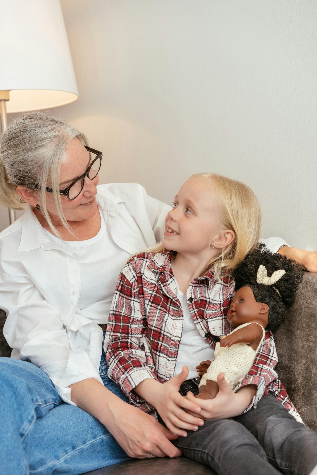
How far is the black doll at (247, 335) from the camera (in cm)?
90.6
